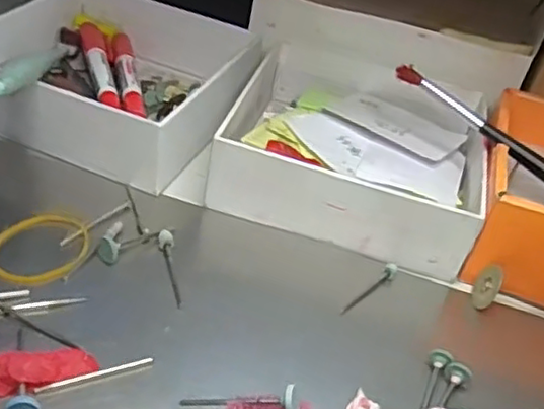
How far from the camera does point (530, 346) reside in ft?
1.04

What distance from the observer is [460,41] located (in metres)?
0.41

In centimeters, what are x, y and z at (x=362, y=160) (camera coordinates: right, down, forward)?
(4.7, -2.2, 35.0)

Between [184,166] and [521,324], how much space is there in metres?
0.18

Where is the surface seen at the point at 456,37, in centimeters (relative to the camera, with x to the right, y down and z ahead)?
(10.9, -9.8, 40.5)

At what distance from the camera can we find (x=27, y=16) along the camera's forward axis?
389 mm

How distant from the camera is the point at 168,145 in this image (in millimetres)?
326

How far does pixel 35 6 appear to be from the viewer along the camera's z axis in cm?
39.4

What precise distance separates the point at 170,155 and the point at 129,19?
164 mm

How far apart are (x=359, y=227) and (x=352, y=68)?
14.2 centimetres

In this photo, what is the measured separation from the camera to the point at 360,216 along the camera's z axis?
0.32m

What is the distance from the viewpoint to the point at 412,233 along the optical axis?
1.026 ft

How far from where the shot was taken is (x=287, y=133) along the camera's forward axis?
1.193ft

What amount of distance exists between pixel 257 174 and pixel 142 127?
0.197ft

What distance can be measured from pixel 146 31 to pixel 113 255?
0.23 meters

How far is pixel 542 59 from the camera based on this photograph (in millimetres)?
397

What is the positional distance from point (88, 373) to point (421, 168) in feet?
0.67

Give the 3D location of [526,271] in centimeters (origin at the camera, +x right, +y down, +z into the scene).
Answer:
(11.9, 3.2, 31.0)
